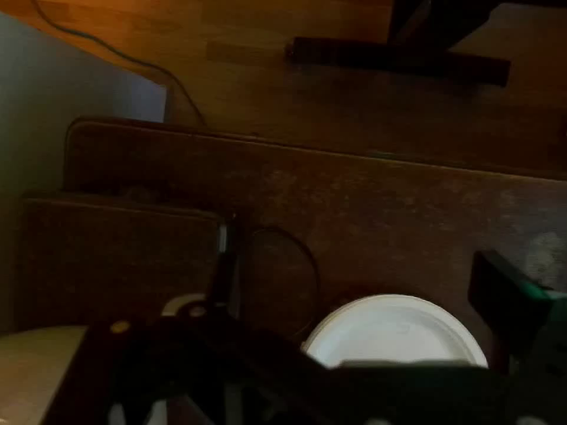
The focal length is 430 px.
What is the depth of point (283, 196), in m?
0.593
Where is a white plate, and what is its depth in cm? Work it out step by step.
Position in the image: (398, 330)
Edges: (312, 330), (468, 330)
Apparent span = 468 - 312 = 156 px
Real span ≈ 20.1 cm
Depth = focal length * real span / apparent span = 430 * 20.1 / 156 = 55.4 cm
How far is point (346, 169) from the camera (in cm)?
58.0
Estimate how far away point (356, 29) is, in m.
1.600
